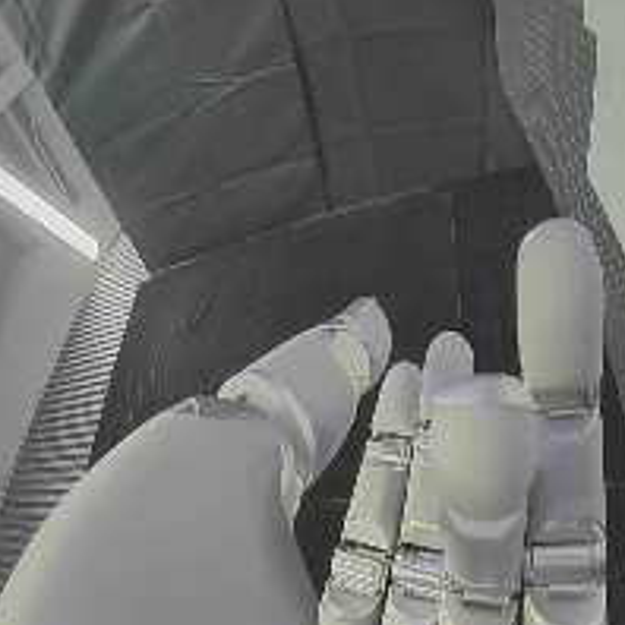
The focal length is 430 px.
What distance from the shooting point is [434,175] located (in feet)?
3.977

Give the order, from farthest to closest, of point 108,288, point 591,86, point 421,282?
point 108,288, point 421,282, point 591,86

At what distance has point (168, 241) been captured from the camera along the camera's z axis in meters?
1.447

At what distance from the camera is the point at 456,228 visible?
109.7cm

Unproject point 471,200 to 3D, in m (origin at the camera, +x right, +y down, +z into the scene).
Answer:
(0.427, -0.258, 1.142)

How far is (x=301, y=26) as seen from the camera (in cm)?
102.5

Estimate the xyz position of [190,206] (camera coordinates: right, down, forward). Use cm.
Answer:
(-38.1, -28.4, 136.0)

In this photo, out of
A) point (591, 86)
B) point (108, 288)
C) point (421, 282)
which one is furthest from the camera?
point (108, 288)

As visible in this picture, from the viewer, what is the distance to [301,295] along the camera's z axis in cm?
115.0

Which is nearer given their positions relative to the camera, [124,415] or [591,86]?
[591,86]

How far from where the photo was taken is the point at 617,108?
11.22 inches

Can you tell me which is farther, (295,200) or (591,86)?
(295,200)

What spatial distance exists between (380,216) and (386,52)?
359 millimetres

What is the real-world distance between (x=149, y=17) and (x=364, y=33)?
537 mm

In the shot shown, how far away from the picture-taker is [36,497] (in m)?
1.120

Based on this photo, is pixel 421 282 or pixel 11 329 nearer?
pixel 421 282

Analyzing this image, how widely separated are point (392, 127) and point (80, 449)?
3.821 ft

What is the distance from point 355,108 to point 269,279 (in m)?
0.442

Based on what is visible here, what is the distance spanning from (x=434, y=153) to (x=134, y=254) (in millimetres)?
1194

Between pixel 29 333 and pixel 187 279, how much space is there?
94.7cm

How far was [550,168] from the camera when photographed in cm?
46.5

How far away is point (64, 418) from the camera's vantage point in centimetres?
127.8

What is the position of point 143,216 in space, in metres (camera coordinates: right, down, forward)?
(-0.556, -0.281, 1.394)
